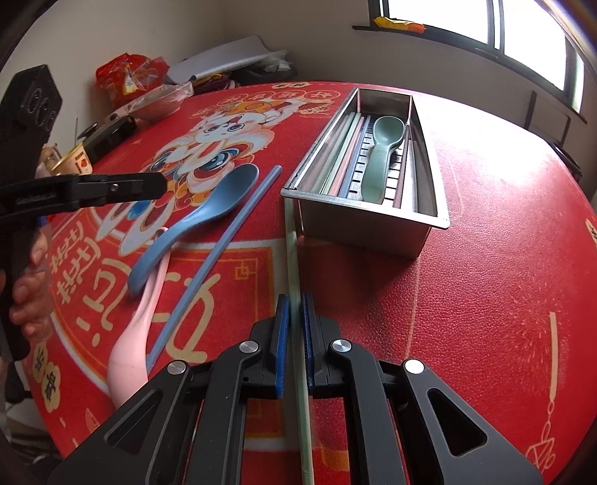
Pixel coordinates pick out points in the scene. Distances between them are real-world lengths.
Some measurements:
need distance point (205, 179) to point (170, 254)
About 3.9 inches apart.

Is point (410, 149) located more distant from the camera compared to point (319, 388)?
Yes

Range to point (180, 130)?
The camera is 14.6 inches from point (180, 130).

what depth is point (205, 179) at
Its depth is about 9.0 inches.

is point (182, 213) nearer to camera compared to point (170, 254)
No

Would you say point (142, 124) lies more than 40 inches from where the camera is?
No

